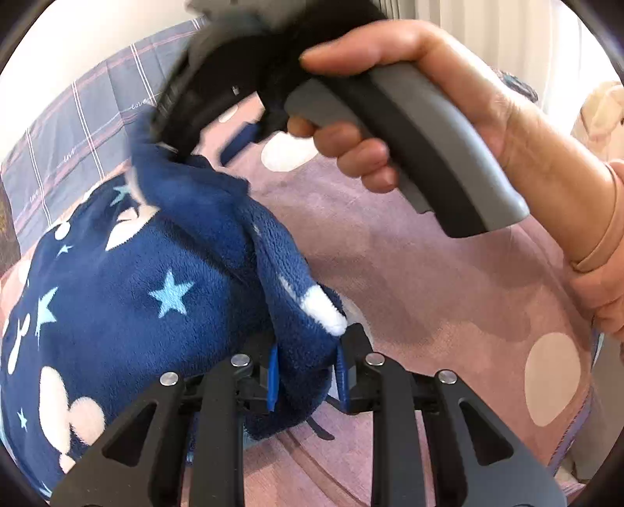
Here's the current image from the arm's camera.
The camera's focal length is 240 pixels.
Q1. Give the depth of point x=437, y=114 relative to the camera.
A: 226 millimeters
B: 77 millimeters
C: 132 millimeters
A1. B

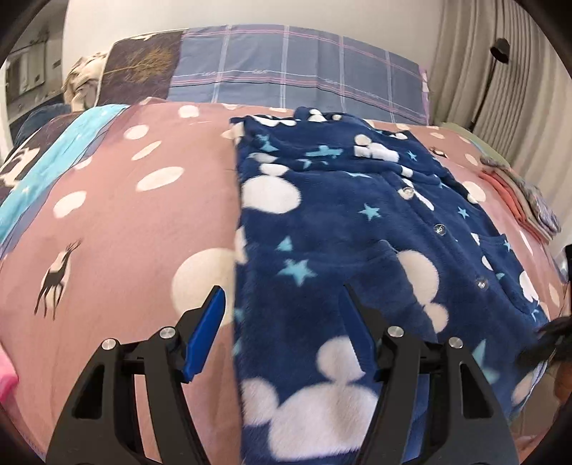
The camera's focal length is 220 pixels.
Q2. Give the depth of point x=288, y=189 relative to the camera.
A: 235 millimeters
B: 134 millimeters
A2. A

